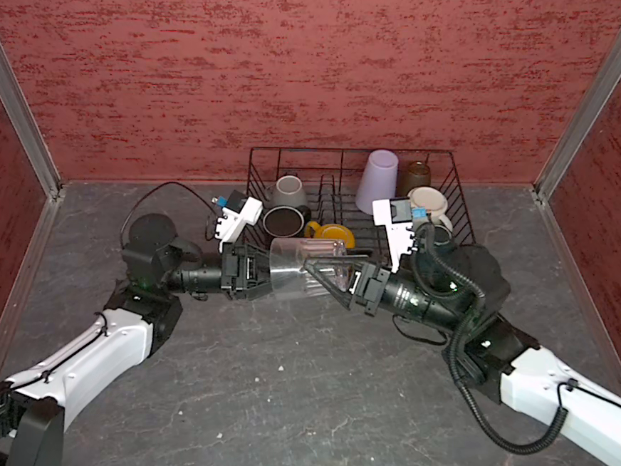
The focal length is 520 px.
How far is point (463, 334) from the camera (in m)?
0.575
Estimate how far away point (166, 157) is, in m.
1.220
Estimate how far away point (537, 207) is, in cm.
122.9
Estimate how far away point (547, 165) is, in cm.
123.0
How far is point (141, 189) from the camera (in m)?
1.237
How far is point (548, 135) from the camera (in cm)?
117.4
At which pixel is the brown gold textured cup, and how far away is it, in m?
(418, 173), 1.129 m
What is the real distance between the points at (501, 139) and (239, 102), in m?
0.599
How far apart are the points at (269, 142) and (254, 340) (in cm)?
45.7
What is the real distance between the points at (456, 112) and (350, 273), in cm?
59.2
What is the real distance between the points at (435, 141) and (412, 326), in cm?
43.7
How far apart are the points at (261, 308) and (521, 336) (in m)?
0.537
